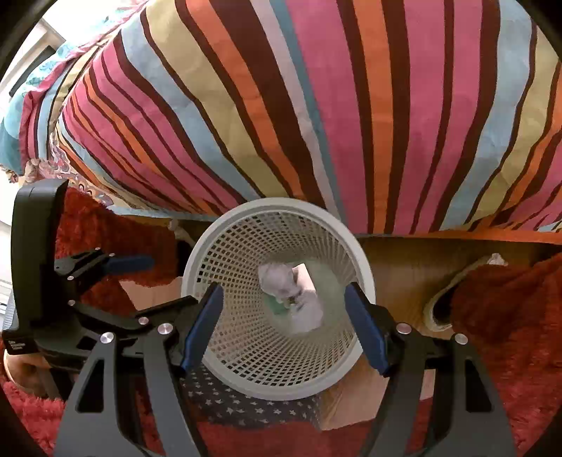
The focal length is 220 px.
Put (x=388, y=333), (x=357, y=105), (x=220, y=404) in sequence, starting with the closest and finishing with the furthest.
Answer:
(x=388, y=333), (x=357, y=105), (x=220, y=404)

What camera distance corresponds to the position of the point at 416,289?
1.258 feet

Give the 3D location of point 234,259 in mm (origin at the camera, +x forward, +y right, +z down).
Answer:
(350, -84, 47)

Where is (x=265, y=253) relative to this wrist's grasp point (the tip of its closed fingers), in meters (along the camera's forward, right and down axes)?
(0.267, -0.038, 0.004)

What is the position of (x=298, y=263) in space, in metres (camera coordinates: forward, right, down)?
(0.447, 0.027, 0.067)

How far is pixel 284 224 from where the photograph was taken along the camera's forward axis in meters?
0.309

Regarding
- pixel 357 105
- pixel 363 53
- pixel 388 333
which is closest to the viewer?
pixel 388 333

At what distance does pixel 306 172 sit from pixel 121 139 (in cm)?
23.8

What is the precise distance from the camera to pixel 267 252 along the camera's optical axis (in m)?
0.396

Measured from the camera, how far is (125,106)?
15.3 centimetres

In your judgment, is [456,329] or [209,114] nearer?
[209,114]

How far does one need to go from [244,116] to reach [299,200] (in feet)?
0.409

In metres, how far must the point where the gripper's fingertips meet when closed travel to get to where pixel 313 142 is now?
0.121

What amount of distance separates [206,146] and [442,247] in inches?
18.79

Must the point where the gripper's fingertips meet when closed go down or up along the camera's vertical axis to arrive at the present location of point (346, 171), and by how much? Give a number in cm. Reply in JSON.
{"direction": "up", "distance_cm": 9.4}

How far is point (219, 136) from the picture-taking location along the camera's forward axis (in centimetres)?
18.6

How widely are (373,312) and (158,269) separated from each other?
1.332 ft

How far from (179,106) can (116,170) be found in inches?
8.39

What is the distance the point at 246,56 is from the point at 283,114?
5.6cm

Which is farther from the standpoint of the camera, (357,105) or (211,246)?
(211,246)

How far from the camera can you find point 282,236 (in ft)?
1.151

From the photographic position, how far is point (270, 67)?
0.116 meters

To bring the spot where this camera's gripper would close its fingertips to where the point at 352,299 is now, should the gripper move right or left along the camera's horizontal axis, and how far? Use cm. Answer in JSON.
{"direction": "right", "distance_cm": 3.3}

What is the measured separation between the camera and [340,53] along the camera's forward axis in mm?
97

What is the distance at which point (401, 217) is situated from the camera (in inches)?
9.91

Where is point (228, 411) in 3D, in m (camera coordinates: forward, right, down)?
(0.165, -0.060, 0.192)
